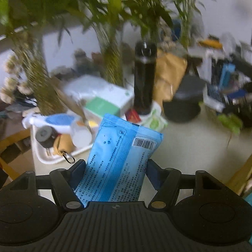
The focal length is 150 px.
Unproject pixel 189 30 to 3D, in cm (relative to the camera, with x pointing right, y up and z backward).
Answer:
(34.7, 50.7, -59.1)

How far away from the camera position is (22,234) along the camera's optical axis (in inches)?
1.25

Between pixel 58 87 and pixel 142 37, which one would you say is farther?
pixel 142 37

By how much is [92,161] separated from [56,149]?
0.841ft

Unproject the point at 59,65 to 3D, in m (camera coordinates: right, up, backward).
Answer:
(-0.433, 0.404, -0.815)

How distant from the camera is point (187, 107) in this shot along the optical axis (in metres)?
0.44

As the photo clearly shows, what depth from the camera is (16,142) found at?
578 mm

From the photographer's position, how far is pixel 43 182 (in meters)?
0.08

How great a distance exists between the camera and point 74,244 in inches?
1.38

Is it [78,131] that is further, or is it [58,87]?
[58,87]

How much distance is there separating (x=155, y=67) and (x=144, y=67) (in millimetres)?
39

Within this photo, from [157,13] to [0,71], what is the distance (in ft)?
3.11

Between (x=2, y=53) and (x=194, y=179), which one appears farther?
(x=2, y=53)

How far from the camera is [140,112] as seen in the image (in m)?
0.48

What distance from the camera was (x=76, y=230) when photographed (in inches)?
1.66

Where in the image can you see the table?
[184, 147]

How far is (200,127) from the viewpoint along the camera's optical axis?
1.462 feet

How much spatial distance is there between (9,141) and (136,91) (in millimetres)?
655

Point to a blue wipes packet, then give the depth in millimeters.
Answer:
(121, 161), 125 millimeters
